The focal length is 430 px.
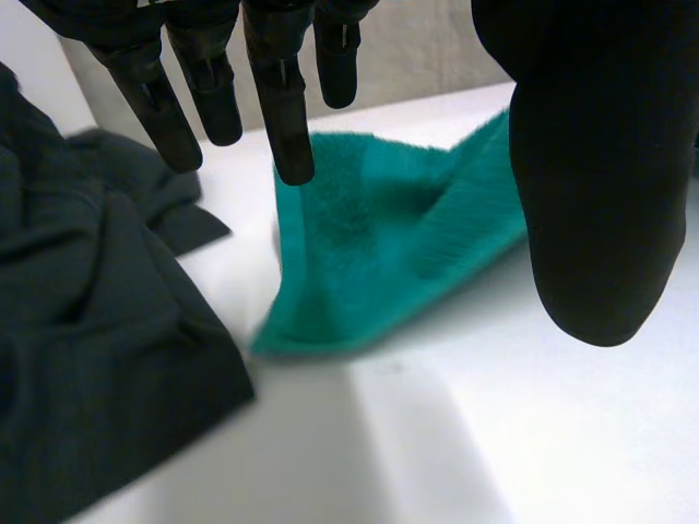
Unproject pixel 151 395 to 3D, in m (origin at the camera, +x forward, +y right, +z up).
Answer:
(0.199, -0.093, -0.061)

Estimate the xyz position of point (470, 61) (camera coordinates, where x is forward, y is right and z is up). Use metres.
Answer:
(0.717, 0.201, 0.343)

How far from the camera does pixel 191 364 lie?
0.213 m

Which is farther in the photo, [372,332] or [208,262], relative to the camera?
[208,262]

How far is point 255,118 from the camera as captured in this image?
703 millimetres

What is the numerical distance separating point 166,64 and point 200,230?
427 mm

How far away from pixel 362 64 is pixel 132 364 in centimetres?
62.2

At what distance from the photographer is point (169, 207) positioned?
0.362 metres

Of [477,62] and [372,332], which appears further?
[477,62]

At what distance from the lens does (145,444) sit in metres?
0.182

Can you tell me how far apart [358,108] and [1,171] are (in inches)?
21.08

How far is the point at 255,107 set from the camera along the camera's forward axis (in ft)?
2.276

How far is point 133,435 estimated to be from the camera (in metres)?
0.185

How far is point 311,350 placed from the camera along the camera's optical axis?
0.223 metres

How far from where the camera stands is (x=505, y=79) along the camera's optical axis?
0.740m

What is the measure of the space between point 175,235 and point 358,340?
196mm

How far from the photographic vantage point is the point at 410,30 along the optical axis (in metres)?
0.677

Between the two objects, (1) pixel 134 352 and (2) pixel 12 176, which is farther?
(2) pixel 12 176

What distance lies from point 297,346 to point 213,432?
0.058 metres

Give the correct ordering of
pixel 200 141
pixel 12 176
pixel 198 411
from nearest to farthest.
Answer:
pixel 198 411 → pixel 12 176 → pixel 200 141

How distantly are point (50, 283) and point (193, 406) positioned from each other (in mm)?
112

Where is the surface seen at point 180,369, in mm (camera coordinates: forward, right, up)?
(211, -84, -51)

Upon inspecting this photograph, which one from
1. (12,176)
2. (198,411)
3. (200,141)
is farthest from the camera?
(200,141)
